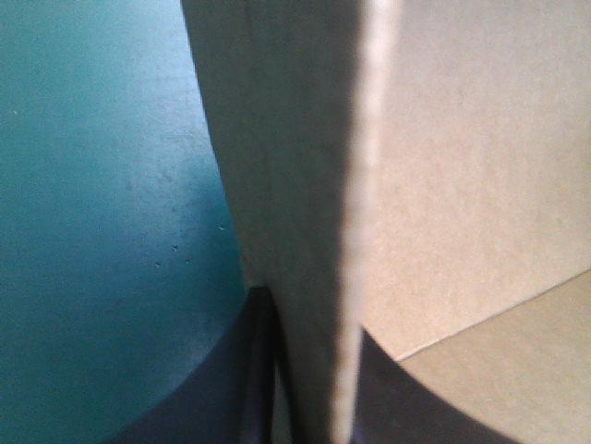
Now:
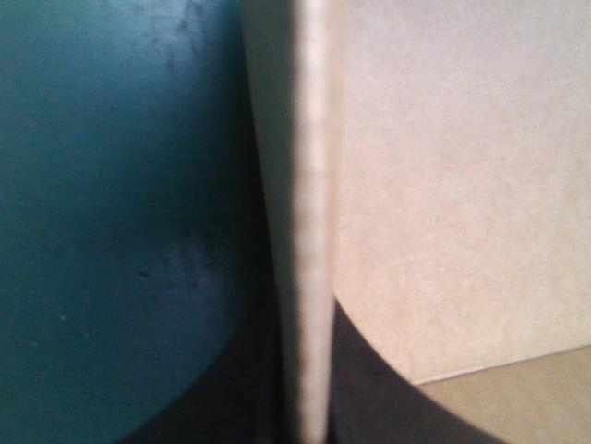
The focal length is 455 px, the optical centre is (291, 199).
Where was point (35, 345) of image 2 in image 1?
[146, 260]
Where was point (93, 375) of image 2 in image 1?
[176, 284]
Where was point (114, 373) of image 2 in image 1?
[188, 284]
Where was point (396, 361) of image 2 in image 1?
[364, 293]
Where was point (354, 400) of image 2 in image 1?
on the gripper
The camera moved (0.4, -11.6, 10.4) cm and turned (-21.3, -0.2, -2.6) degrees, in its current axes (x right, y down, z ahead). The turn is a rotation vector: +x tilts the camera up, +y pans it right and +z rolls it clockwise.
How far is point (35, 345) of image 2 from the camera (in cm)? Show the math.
Same point in image 1: (146, 260)
Lens distortion: small
Corrected for the turn = (146, 260) rotated by (21.3, 0.2, 2.6) degrees = (146, 82)
Shift in y = 82 - 345 = -263 px
Pixels from centre = 82 - 199 = -117 px
Depth = (focal length * move down - pixels from centre * move ahead) / shift = (455 * (-11.6) - (-117) * 10.4) / (-263) = (-5278 - (-1216.8)) / (-263) = -4061.2 / (-263) = 15.4 cm
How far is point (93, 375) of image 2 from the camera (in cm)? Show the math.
Same point in image 1: (176, 284)
Lens distortion: small
Corrected for the turn = (176, 284) rotated by (21.3, 0.2, 2.6) degrees = (178, 108)
Shift in y = 108 - 375 = -267 px
Pixels from centre = 108 - 199 = -91 px
Depth = (focal length * move down - pixels from centre * move ahead) / shift = (455 * (-11.6) - (-91) * 10.4) / (-267) = (-5278 - (-946.4)) / (-267) = -4331.6 / (-267) = 16.2 cm
